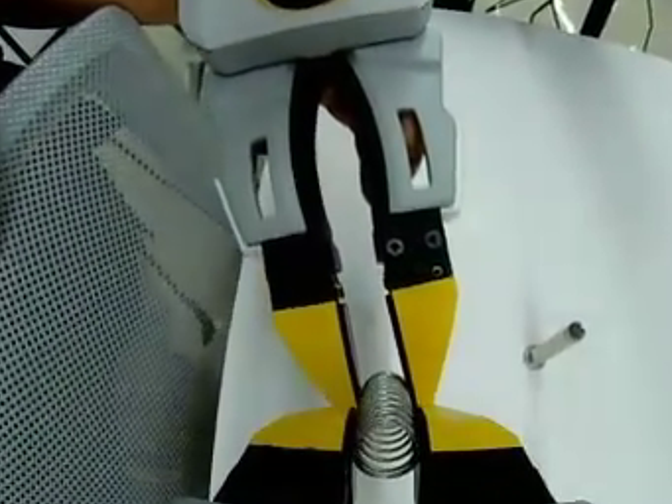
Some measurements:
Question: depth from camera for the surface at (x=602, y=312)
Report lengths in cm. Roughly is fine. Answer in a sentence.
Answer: Seen from the camera, the surface at (x=602, y=312) lies at a depth of 25 centimeters.

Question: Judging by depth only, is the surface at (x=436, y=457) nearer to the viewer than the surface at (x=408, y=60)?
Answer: yes

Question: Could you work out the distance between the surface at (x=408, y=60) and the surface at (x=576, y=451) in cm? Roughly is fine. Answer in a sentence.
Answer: Taking depth into account, the surface at (x=408, y=60) and the surface at (x=576, y=451) are 24 centimeters apart.

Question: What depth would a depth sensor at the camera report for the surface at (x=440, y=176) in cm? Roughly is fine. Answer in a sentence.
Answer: The z-distance from the camera to the surface at (x=440, y=176) is 13 centimeters.

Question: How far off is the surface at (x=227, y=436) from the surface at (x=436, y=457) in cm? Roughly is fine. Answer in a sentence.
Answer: The distance separating the surface at (x=436, y=457) and the surface at (x=227, y=436) is roughly 18 centimeters.

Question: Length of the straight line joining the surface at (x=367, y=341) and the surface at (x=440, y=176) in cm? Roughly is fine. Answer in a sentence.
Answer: As the crow flies, the surface at (x=367, y=341) to the surface at (x=440, y=176) is 15 centimeters.

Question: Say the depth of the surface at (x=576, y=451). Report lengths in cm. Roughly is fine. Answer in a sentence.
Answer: From the lens, the surface at (x=576, y=451) is about 21 centimeters away.

